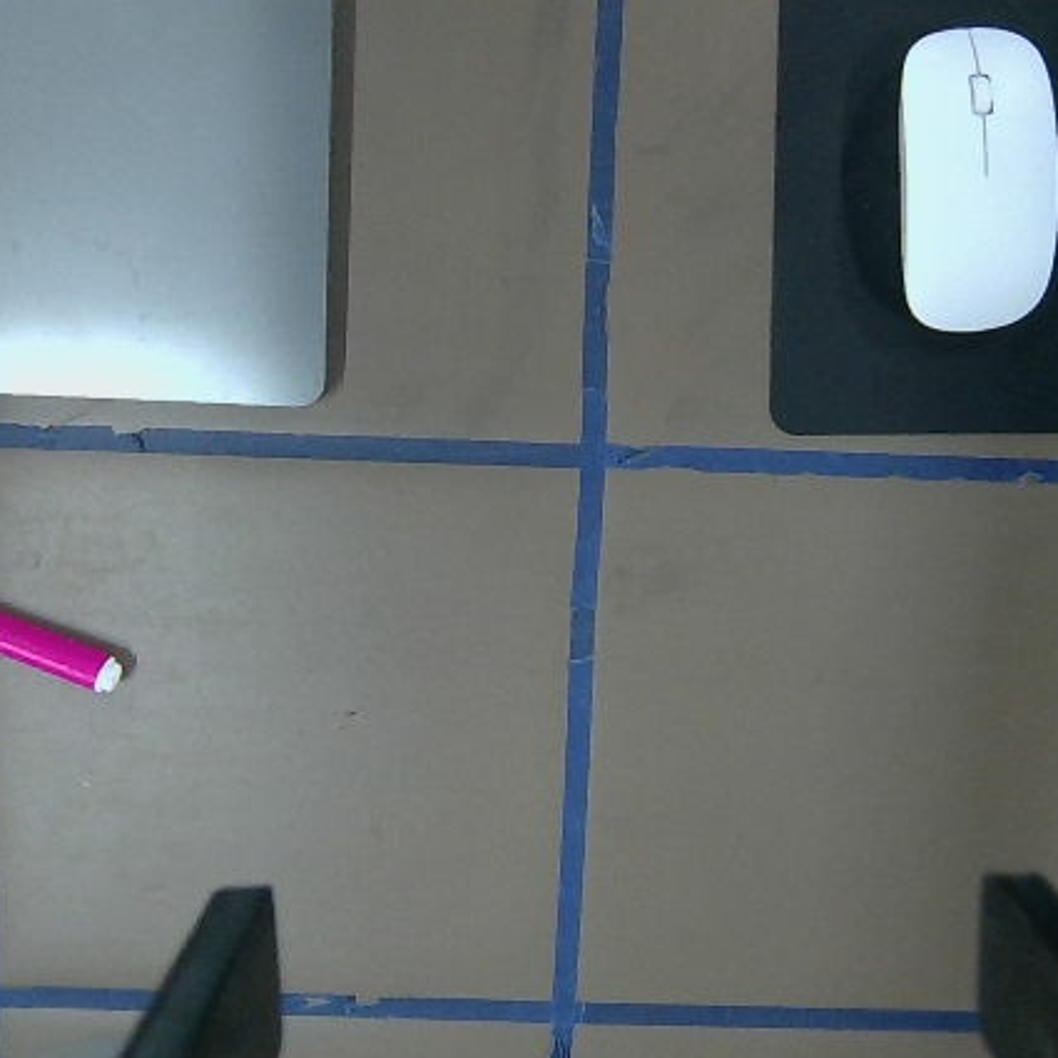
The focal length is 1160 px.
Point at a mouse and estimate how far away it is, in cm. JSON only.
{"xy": [982, 143], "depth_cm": 42.8}
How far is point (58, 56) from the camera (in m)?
0.43
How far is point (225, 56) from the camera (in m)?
0.43
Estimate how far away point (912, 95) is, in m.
0.43
